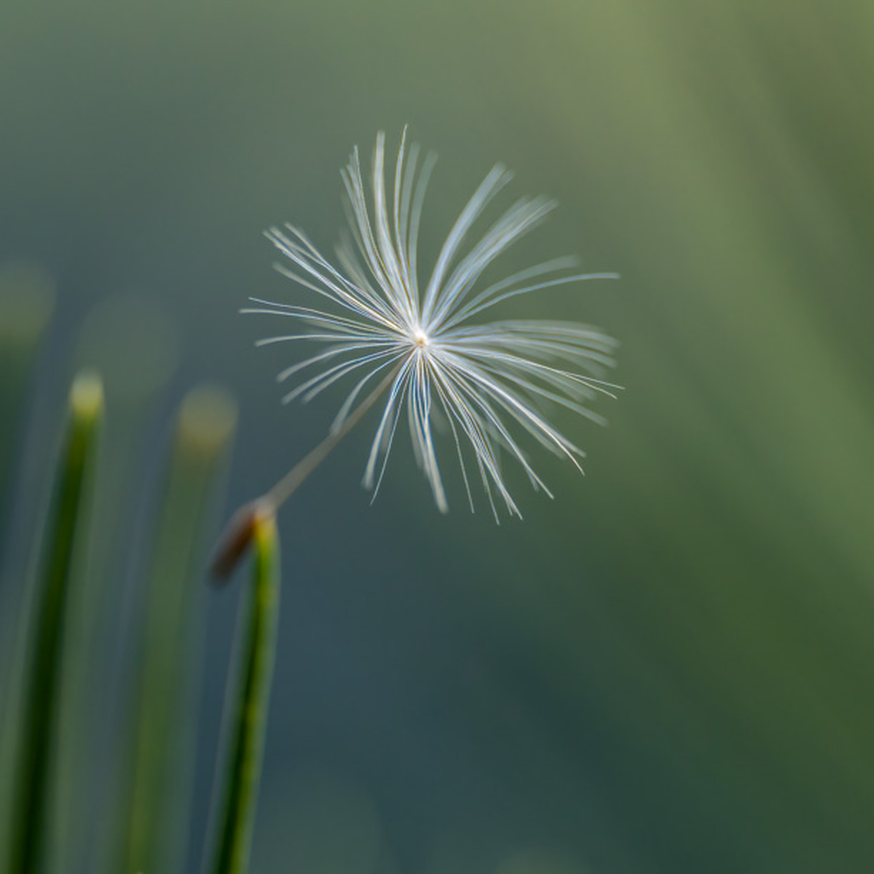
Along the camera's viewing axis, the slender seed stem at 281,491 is 4cm out.
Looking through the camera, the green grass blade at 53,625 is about 5cm away.
